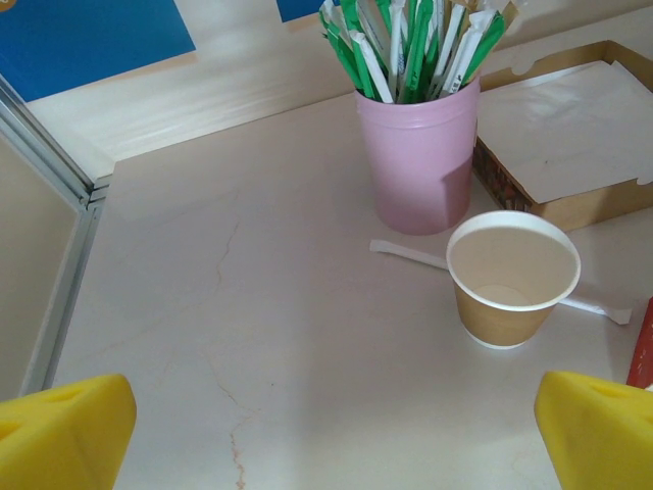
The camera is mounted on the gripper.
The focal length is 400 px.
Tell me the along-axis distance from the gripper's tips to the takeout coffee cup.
Approximately 0.237 meters
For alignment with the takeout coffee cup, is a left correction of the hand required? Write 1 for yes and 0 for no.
0
